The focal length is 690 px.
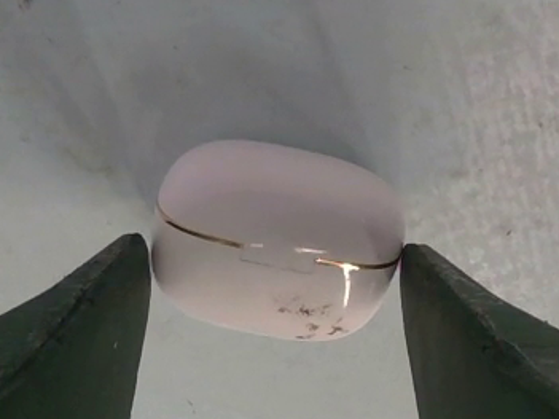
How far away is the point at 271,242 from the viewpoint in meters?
0.127

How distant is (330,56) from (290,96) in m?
0.012

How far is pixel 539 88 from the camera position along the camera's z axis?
0.461ft

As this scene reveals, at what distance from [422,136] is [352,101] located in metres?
0.018

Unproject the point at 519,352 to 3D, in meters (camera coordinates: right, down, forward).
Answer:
(0.031, 0.018, 0.088)

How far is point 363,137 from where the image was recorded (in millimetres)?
150

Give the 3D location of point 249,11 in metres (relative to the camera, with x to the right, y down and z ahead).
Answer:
(-0.006, -0.039, 0.134)

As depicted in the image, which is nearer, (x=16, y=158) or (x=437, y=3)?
(x=437, y=3)

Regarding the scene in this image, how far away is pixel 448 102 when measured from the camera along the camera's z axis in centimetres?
14.3

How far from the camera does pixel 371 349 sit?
0.188 metres

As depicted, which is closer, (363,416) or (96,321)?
(96,321)

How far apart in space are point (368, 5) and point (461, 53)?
21mm

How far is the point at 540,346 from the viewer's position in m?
0.090

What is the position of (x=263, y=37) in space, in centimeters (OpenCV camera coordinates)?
(-0.3, -3.5, 13.7)

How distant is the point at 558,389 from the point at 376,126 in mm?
83

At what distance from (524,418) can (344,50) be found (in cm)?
8.4

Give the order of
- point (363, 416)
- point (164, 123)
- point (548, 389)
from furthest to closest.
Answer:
point (363, 416) > point (164, 123) > point (548, 389)

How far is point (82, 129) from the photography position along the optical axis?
15.3 cm

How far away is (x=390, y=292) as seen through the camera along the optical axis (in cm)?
17.6

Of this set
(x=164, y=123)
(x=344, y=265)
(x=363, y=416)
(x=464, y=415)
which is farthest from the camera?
(x=363, y=416)

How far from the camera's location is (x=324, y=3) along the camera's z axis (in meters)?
0.133

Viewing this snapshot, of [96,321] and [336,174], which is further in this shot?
[336,174]
